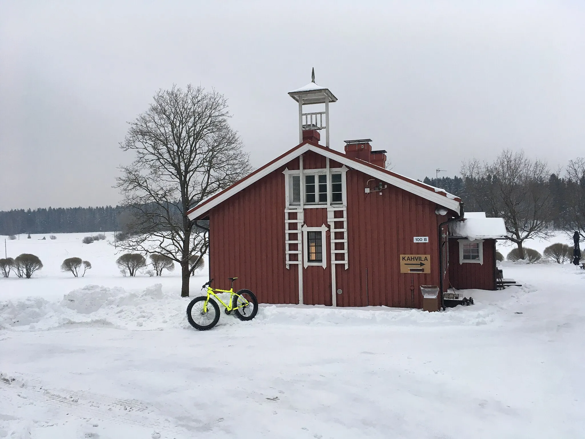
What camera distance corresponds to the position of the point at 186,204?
2022 centimetres

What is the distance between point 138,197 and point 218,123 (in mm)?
5205

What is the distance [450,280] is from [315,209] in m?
7.29

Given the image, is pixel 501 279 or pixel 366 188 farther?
pixel 501 279

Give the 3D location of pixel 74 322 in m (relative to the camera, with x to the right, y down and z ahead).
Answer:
(-5.94, 2.81, 11.56)

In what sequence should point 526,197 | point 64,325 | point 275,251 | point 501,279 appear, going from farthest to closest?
point 526,197
point 501,279
point 275,251
point 64,325

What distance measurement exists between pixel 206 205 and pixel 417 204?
6683 millimetres

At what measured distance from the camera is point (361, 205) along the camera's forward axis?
12.9 meters

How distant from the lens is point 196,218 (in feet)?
46.9

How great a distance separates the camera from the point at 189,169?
20266 mm

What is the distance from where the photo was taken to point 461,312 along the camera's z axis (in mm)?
11500

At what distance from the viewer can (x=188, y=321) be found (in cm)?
1068

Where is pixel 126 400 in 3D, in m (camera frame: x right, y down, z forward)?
(-2.44, 2.67, 6.26)

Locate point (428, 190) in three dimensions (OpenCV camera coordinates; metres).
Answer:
(3.83, -0.81, 11.97)

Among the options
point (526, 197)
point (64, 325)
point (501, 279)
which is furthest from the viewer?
point (526, 197)

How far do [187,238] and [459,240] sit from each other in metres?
12.0

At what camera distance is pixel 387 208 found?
1270 cm

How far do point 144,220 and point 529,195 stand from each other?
30853mm

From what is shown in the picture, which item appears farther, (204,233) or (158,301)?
(204,233)

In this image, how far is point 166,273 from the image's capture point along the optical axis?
34500mm

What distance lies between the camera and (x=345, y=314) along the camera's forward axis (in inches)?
442

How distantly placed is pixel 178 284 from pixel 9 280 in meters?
11.5

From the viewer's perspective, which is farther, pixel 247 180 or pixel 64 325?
pixel 247 180
